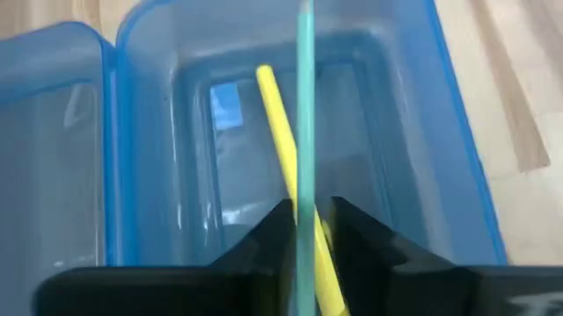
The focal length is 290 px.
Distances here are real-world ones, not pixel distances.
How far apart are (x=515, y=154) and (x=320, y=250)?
11.0 cm

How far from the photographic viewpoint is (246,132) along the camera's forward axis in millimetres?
154

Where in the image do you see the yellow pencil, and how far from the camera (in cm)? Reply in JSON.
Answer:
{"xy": [281, 140], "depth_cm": 13.3}

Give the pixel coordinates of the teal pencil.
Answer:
(304, 104)

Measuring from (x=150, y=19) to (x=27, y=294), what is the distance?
0.155 m

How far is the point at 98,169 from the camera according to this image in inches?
6.13

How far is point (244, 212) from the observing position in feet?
0.480

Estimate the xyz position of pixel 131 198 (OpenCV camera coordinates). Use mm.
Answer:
(-63, 16, 117)

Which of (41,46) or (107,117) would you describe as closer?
(107,117)

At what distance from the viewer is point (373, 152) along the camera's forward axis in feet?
0.481

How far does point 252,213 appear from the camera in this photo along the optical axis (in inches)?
5.75

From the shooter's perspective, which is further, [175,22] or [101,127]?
[101,127]

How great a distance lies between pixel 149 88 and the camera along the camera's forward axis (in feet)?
0.462

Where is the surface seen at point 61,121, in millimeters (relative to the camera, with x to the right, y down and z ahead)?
(-128, -23, 162)

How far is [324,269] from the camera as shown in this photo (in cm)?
11.8

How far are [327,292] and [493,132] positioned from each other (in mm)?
115

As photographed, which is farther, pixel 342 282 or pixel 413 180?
pixel 413 180

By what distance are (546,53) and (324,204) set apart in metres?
0.141

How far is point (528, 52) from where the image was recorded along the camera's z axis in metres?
0.148
